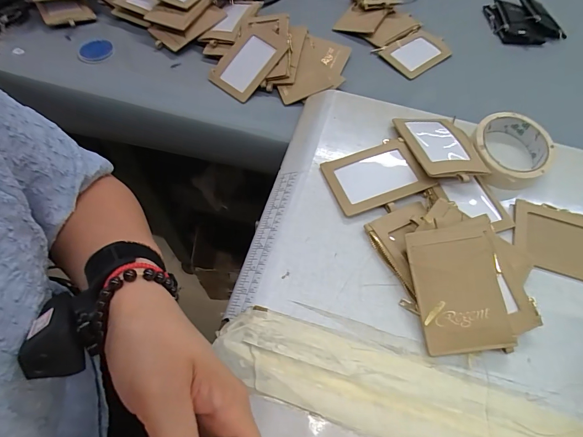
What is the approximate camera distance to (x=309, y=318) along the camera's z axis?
0.31 meters

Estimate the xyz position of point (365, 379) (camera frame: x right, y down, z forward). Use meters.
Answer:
(0.063, 0.138, 0.290)

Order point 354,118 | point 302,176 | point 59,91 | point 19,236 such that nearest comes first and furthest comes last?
point 19,236, point 302,176, point 354,118, point 59,91

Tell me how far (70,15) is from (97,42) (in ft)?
0.21

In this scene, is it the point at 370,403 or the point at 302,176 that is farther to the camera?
the point at 302,176

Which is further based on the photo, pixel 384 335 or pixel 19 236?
pixel 384 335

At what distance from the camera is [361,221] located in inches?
14.23

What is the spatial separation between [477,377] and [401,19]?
59.5 centimetres

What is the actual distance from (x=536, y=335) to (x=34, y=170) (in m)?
0.45

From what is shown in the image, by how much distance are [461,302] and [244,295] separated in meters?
0.20

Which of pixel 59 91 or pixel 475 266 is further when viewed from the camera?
pixel 59 91

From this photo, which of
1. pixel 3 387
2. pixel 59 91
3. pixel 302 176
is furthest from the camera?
pixel 59 91

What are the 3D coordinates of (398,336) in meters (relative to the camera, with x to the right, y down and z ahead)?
(0.098, 0.108, 0.309)

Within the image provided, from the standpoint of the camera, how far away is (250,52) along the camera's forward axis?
0.50 metres

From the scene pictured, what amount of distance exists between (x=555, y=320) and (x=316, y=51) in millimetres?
463

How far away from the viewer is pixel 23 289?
9.11 inches

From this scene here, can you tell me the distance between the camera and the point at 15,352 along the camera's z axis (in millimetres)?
212

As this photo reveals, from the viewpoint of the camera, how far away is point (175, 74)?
50.7 centimetres

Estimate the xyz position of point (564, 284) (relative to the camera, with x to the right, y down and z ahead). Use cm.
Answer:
(27.2, 6.6, 33.8)

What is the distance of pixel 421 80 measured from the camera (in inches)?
21.87

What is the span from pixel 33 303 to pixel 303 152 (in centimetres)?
30.0

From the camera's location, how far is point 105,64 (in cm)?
50.4

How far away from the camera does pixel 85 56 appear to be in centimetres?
51.1
